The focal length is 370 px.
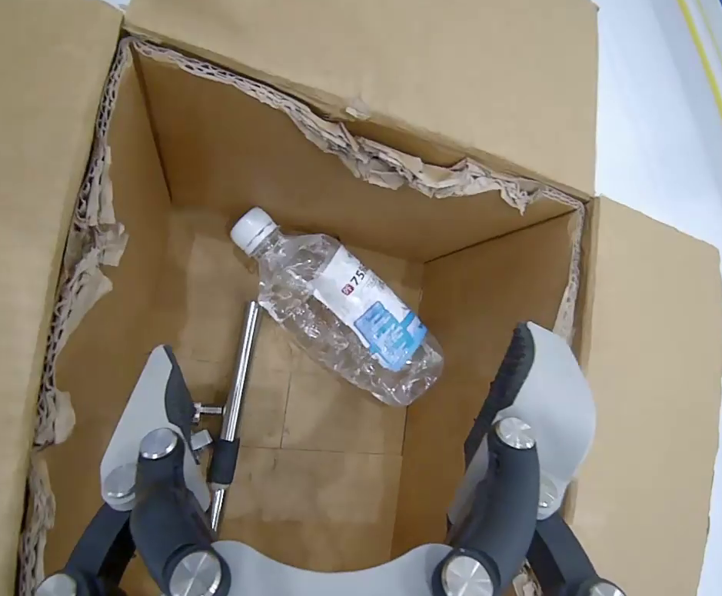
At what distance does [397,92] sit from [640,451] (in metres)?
0.220

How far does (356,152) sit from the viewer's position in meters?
0.173

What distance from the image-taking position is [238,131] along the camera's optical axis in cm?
17.7

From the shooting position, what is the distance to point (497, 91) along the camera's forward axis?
0.187 metres

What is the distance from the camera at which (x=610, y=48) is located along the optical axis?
1.619 metres

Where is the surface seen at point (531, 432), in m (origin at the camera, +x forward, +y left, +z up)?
(0.079, -0.036, -0.030)

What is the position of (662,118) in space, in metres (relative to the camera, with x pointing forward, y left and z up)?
(1.693, -1.335, 0.802)

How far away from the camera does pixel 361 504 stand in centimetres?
29.2

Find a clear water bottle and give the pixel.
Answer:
[338,321]

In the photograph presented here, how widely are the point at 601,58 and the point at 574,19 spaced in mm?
1821

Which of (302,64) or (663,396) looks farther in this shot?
(663,396)

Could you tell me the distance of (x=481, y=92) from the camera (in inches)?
7.23

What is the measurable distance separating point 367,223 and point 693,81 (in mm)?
2515

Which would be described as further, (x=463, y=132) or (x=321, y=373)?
(x=321, y=373)

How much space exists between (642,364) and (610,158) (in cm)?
164.7

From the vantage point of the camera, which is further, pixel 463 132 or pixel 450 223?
pixel 450 223

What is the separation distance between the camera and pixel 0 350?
0.108 metres

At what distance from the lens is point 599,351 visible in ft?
0.624
